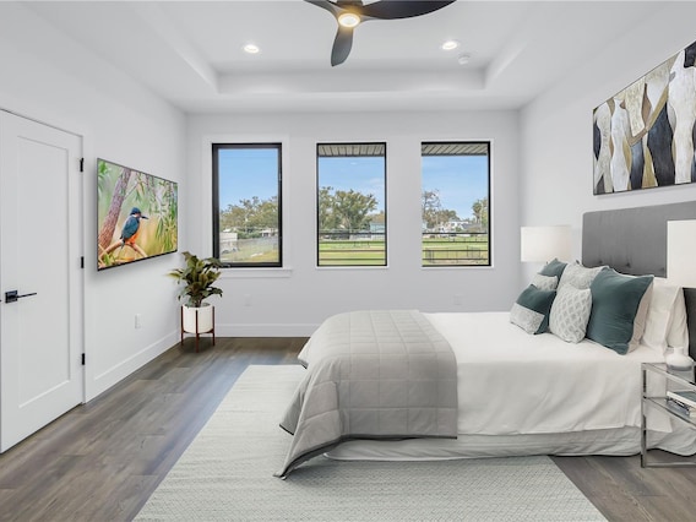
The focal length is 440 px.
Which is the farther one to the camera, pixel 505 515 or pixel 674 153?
pixel 674 153

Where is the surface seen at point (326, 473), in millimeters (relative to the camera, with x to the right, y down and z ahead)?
(-110, 1096, 2257)

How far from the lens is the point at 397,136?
520 cm

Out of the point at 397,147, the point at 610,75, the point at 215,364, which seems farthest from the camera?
the point at 397,147

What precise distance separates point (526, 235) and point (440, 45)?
1855 millimetres

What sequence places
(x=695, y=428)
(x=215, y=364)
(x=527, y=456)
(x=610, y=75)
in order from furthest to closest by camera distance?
(x=215, y=364), (x=610, y=75), (x=527, y=456), (x=695, y=428)

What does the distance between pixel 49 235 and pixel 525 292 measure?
10.8 feet

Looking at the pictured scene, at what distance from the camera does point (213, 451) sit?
98.3 inches

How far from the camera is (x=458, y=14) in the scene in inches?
132

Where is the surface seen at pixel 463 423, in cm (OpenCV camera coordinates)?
(61, 86, 232)

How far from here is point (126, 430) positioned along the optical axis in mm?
2803

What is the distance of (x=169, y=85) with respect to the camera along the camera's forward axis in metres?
4.25

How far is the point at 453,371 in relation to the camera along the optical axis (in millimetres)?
2307

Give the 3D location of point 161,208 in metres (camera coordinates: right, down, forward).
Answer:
(-1.89, -0.53, 4.43)

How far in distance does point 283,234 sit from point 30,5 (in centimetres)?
312

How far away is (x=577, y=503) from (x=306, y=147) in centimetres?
435

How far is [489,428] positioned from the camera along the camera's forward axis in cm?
232

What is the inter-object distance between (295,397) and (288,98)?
3349mm

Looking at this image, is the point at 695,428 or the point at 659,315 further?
the point at 659,315

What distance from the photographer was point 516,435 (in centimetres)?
236

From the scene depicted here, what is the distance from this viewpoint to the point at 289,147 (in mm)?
5223

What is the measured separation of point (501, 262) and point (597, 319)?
8.90 ft

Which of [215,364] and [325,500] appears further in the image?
[215,364]
